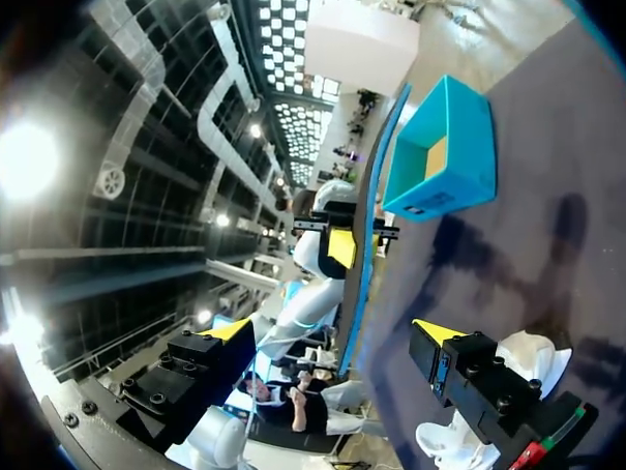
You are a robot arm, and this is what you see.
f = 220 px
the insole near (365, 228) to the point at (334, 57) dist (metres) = 6.18
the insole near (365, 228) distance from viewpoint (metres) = 0.14
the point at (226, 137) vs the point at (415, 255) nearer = point at (415, 255)
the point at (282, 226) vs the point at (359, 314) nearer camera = point at (359, 314)
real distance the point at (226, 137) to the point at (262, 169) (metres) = 2.49
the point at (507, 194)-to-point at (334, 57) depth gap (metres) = 3.96
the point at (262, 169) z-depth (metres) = 8.07
